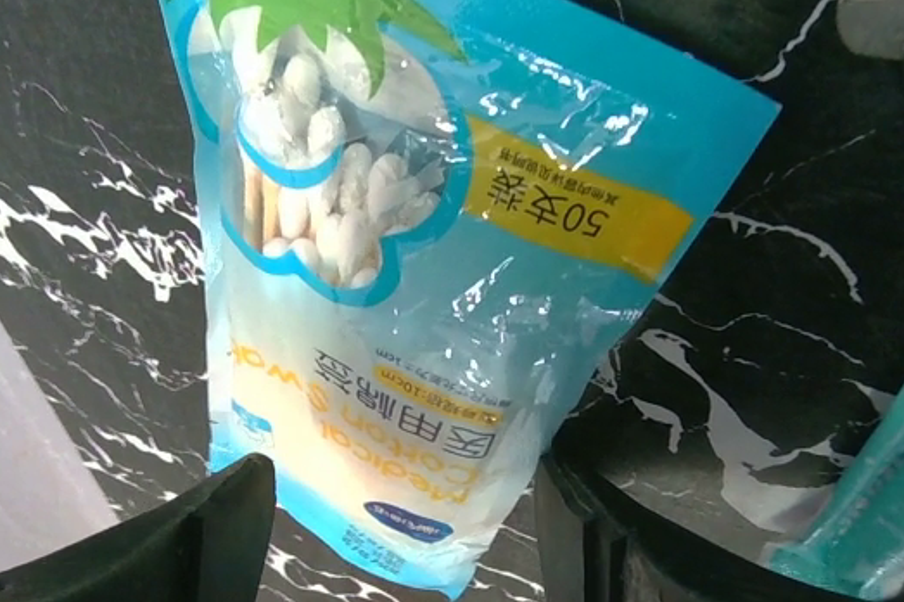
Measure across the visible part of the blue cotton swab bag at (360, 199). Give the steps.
Actual size ≈ 8.3 cm
Edges: (179, 80), (601, 358)
Apparent size = sqrt((601 - 179)^2 + (358 - 80)^2) = 505 px
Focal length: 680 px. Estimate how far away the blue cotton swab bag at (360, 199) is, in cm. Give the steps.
Depth = focal length * actual size / apparent size = 680 * 8.3 / 505 = 11.2 cm
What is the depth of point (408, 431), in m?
0.14
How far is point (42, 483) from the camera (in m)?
0.35
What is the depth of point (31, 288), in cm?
24.0
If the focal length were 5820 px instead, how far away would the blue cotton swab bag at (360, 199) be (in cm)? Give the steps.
Depth = focal length * actual size / apparent size = 5820 * 8.3 / 505 = 95.7 cm
